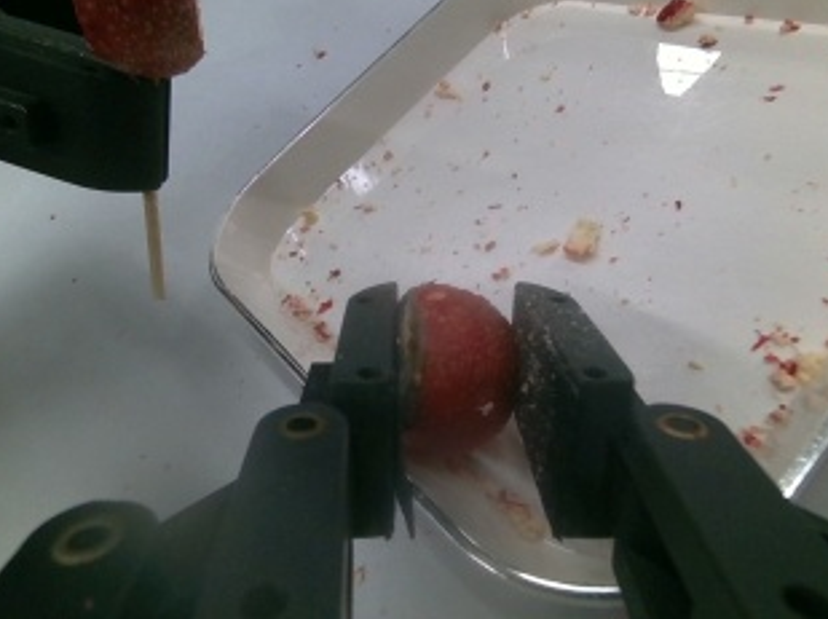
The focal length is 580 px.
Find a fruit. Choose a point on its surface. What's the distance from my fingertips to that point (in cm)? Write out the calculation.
Where the fingertips would meet: at (450, 330), depth ≈ 11.2 cm
Fruit: at (138, 9), depth ≈ 8.9 cm
Ahead = object depth - fingertip depth = 8.9 - 11.2 = -2.3 cm
Right of the fingertips ≈ -5.0 cm
Down from the fingertips ≈ -5.1 cm
Straight-line distance = √(ahead² + right² + down²) = √((-2.3)² + (-5.0)² + (-5.1)²) = 7.5 cm
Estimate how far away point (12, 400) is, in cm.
19.8
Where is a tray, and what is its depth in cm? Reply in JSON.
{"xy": [754, 138], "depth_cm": 12.5}
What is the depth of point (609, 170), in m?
0.138
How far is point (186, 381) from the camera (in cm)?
16.5
